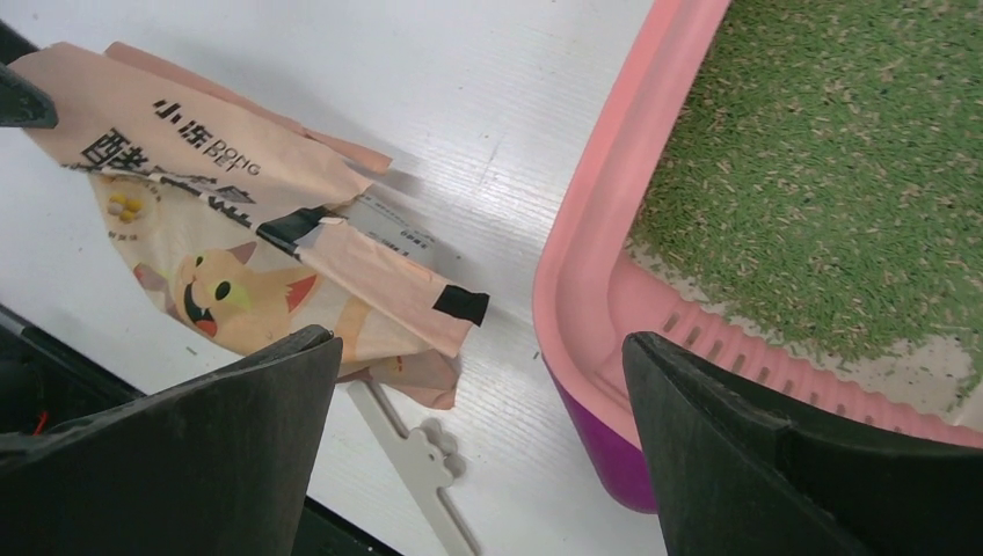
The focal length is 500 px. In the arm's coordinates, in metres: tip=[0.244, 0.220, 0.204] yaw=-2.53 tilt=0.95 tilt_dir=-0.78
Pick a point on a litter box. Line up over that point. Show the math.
Litter box: at (602, 300)
Spot straight below the gripper: (534, 322)
Error right in the picture ≈ 0.034 m
Error up in the picture ≈ 0.012 m
Picture right, in the arm's axes = (cos(yaw), sin(yaw)) = (cos(-2.53), sin(-2.53)) = (-0.819, -0.574)
Picture up, in the arm's axes = (-sin(yaw), cos(yaw)) = (0.574, -0.819)
Move = error right × picture right + error up × picture up = 0.034 × (-0.819, -0.574) + 0.012 × (0.574, -0.819) = (-0.021, -0.029) m
Target = tip + move = (0.244, 0.220) + (-0.021, -0.029) = (0.223, 0.191) m
Length of the move = √((-0.021)² + (-0.029)²) = 0.036 m
Lined up before the move (within 0.02 m)? 0.036 ≥ 0.02, so no
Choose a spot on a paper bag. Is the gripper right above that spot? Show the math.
Paper bag: at (230, 196)
Spot straight below the gripper: (534, 322)
Error right in the picture ≈ -0.147 m
Error up in the picture ≈ 0.064 m
Picture right, in the arm's axes = (cos(yaw), sin(yaw)) = (cos(-2.53), sin(-2.53)) = (-0.819, -0.574)
Picture up, in the arm's axes = (-sin(yaw), cos(yaw)) = (0.574, -0.819)
Move = error right × picture right + error up × picture up = -0.147 × (-0.819, -0.574) + 0.064 × (0.574, -0.819) = (0.157, 0.032) m
Target = tip + move = (0.244, 0.220) + (0.157, 0.032) = (0.401, 0.252) m
Length of the move = √(0.157² + 0.032²) = 0.160 m
Lined up (within 0.02 m)? 0.160 ≥ 0.02, so no
